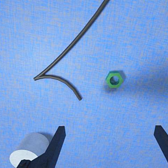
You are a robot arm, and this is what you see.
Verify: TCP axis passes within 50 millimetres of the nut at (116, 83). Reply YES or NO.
YES.

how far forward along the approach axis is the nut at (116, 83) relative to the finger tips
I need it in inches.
3.4

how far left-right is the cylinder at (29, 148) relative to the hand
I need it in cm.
left 14.0

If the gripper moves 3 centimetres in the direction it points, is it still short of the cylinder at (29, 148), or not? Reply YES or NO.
YES.

